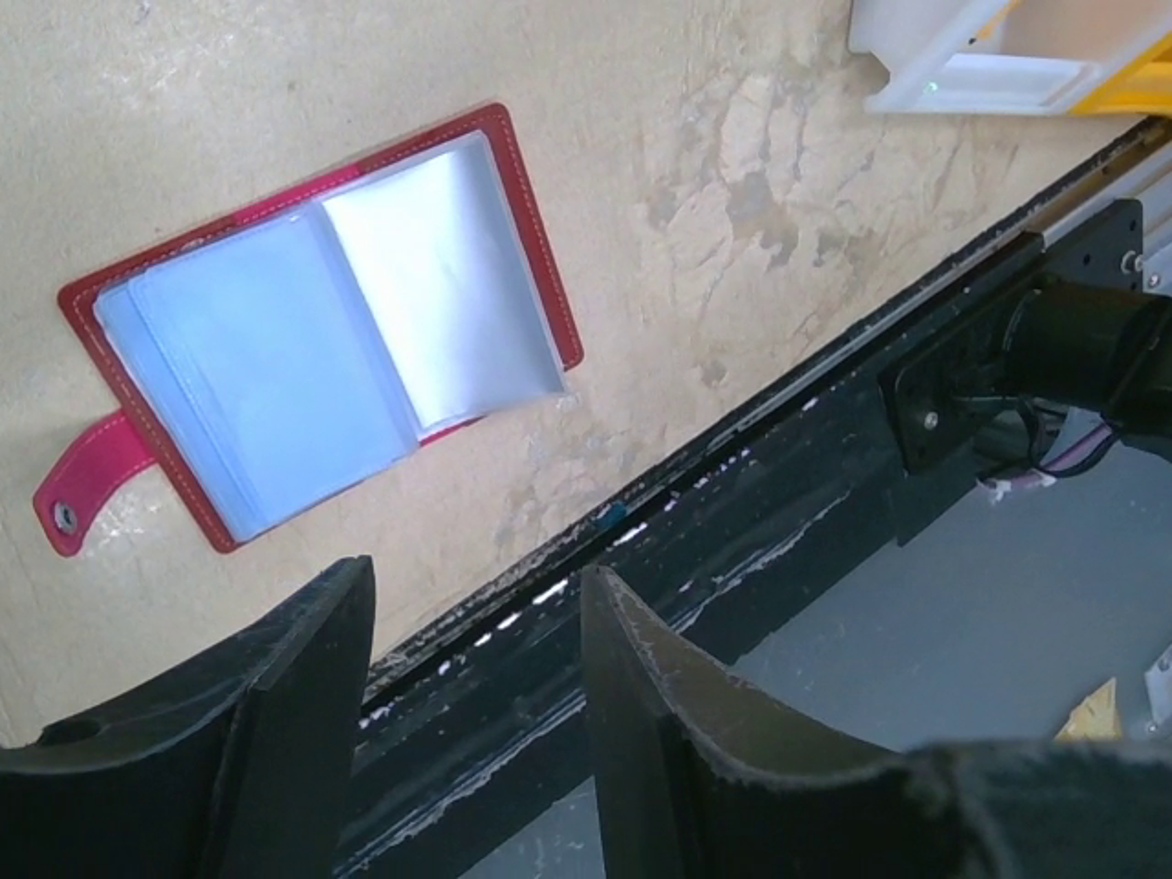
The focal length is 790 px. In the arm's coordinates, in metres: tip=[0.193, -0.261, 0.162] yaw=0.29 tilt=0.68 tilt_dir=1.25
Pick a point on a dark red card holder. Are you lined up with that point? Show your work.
Dark red card holder: pixel (103, 458)
Going straight down, the gripper lands at: (313, 402)
Offset right in the picture ≈ -0.067 m
Offset up in the picture ≈ -0.012 m
Picture right, in the arm's axes = (cos(yaw), sin(yaw)) = (cos(0.29), sin(0.29)) = (0.958, 0.286)
Picture up, in the arm's axes = (-sin(yaw), cos(yaw)) = (-0.286, 0.958)
Move = offset right × picture right + offset up × picture up = -0.067 × (0.958, 0.286) + (-0.012) × (-0.286, 0.958) = (-0.061, -0.031) m
New position = tip + move = (0.193, -0.261) + (-0.061, -0.031) = (0.132, -0.292) m
Length of the move = √((-0.061)² + (-0.031)²) = 0.068 m
Lined up (within 0.02 m)? 0.068 ≥ 0.02, so no
